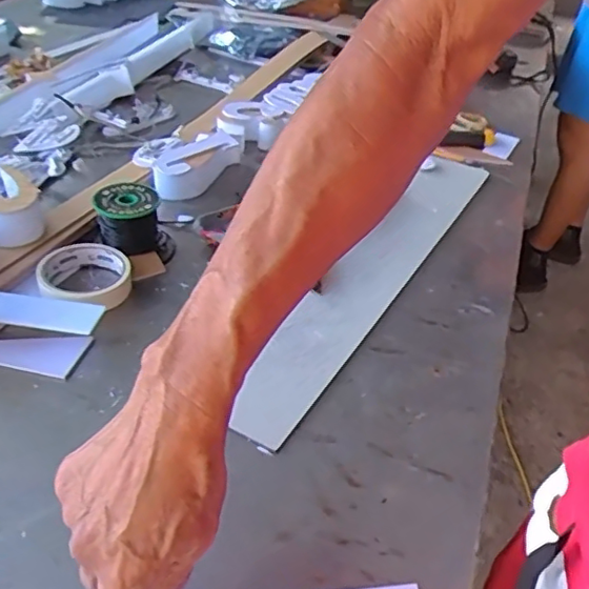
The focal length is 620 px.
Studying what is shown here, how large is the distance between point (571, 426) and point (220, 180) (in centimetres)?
118.2

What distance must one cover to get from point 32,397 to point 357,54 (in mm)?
384

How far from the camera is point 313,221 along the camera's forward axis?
1.063ft

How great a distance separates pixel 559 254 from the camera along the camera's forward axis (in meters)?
2.12

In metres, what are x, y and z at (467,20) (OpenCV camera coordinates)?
(0.085, -0.135, 0.304)

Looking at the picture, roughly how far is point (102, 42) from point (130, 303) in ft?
2.70

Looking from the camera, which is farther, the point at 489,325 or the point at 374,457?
the point at 489,325

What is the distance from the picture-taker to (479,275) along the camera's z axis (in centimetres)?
71.7

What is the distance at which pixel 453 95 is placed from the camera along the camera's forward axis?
1.132ft

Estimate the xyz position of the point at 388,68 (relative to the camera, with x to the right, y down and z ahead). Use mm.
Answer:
(49, -118, 323)

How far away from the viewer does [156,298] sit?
2.093 ft

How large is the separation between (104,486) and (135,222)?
382mm

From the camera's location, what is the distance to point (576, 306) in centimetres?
195.9

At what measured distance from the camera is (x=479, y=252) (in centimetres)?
75.1

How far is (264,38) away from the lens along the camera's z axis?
49.85 inches

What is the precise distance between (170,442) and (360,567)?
0.19m

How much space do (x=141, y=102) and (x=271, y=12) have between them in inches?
24.76

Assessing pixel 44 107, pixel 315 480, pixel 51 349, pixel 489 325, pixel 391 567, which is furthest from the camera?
pixel 44 107

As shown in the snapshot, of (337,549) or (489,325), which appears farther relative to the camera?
(489,325)

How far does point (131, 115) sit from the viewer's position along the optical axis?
3.150 feet

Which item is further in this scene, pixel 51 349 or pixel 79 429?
pixel 51 349

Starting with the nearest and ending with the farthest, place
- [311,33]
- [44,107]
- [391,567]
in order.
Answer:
1. [391,567]
2. [44,107]
3. [311,33]

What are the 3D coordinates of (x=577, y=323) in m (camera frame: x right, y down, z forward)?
(0.868, 0.089, 1.896)
